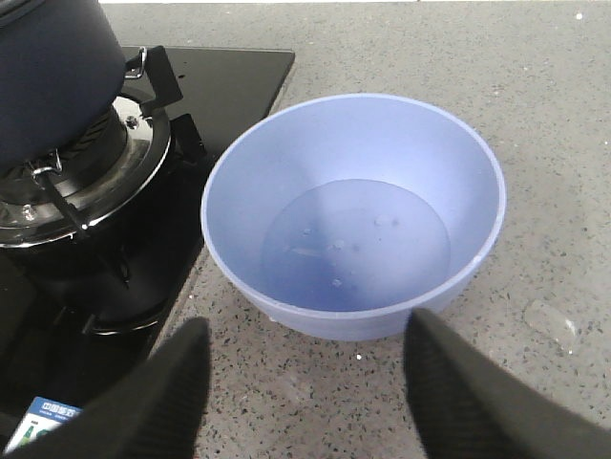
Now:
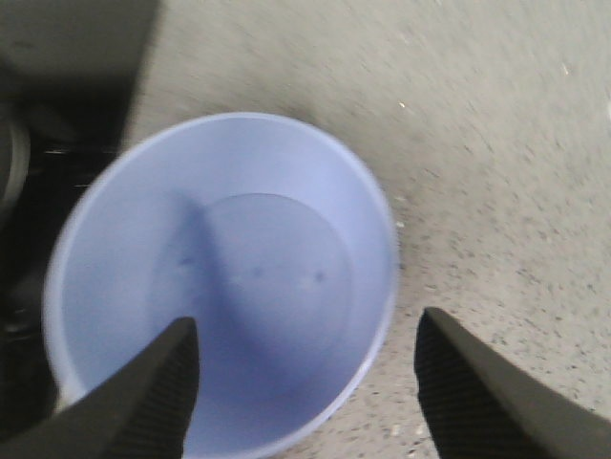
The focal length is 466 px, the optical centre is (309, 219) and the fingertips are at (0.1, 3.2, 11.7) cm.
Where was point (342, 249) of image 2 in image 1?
[441, 227]
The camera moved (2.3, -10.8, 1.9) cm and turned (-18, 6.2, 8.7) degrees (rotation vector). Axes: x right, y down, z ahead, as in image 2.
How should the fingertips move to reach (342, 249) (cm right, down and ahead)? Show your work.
Same point in image 1: (441, 227)
Lens distortion: small
Corrected for the turn = (441, 227) rotated by (18, -6.2, -8.7) degrees = (381, 61)
Disparity in y = 61 - 249 = -188 px
Pixels from centre = 61 - 219 = -158 px
Depth = (focal length · move down - pixels from centre · move ahead) / disparity = (466 · (-10.8) - (-158) · 1.9) / (-188) = (-5032.8 - (-300.2)) / (-188) = -4732.6 / (-188) = 25.2 cm
Right of the camera = (x - centre x) · depth / focal length = (342 - 309) · 25.2 / 466 = 1.8 cm
Down from the camera = (y - centre y) · depth / focal length = (249 - 219) · 25.2 / 466 = 1.6 cm
From the fingertips = (right, down, depth) - fingertips = (1.8, 1.6, 25.2) - (0.1, 3.2, 11.7) = (1.7, -1.6, 13.5) cm
Between the fingers? no
